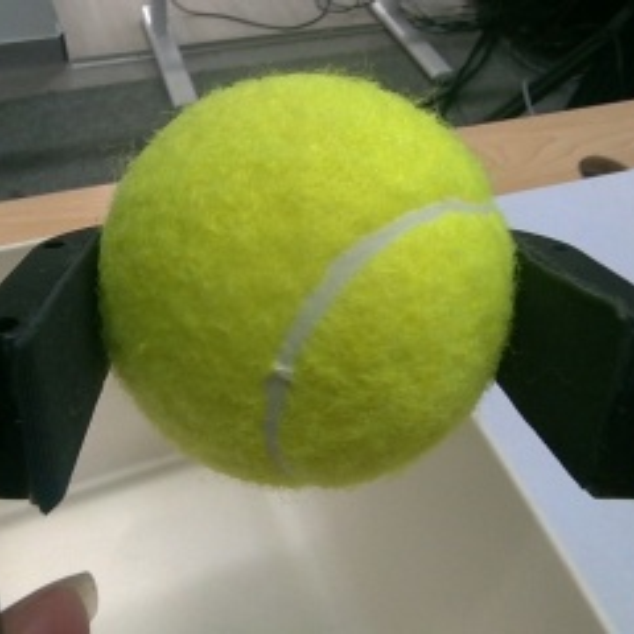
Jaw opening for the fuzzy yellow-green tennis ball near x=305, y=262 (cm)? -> 6.6 centimeters
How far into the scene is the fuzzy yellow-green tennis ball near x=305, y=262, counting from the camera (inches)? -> 3.1 inches
